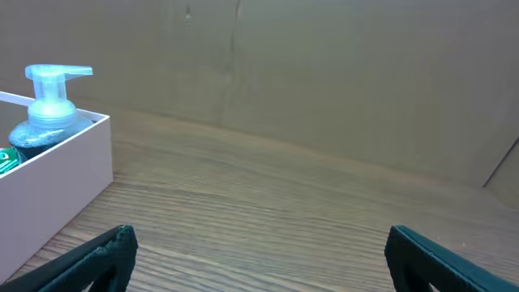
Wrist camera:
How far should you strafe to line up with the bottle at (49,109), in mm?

219 to the left

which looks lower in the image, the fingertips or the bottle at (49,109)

The fingertips

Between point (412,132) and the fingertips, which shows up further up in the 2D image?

Point (412,132)

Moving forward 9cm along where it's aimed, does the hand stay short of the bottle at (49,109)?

Yes

